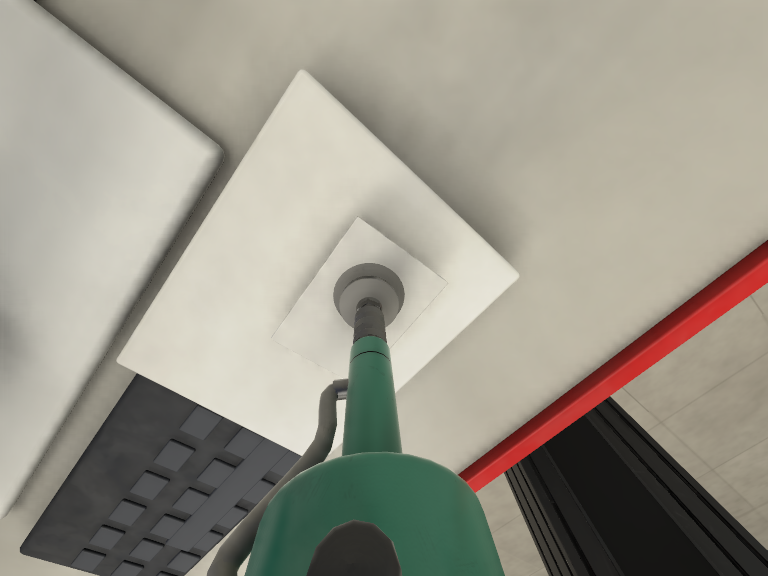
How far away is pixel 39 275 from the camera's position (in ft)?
0.730

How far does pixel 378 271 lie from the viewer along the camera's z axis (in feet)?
0.591

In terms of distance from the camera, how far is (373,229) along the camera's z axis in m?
0.172

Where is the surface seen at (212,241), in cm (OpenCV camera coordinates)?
(-11.7, -3.2, 20.4)

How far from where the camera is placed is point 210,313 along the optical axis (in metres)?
0.225

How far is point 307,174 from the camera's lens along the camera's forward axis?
190 mm

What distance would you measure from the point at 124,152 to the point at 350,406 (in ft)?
0.730

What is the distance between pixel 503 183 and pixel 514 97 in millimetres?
57

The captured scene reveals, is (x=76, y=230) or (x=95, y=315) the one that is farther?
(x=95, y=315)

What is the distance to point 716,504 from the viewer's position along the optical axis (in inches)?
18.73

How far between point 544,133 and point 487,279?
0.376ft

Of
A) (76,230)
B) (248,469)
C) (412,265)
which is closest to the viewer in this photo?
(412,265)

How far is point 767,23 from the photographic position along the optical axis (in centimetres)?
20.1

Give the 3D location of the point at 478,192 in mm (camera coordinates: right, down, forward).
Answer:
(74, -75, 235)

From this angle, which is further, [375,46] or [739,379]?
[739,379]

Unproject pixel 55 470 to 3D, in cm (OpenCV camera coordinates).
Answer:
(-35.8, 19.9, 32.7)

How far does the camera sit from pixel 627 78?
20.9 centimetres

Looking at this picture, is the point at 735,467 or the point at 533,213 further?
the point at 735,467

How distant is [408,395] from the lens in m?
0.314

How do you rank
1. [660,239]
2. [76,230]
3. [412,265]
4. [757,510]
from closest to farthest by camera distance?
[412,265], [76,230], [660,239], [757,510]

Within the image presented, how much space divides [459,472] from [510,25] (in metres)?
0.432

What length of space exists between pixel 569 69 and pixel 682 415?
6.562 ft

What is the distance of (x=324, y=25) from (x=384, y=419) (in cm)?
22.9
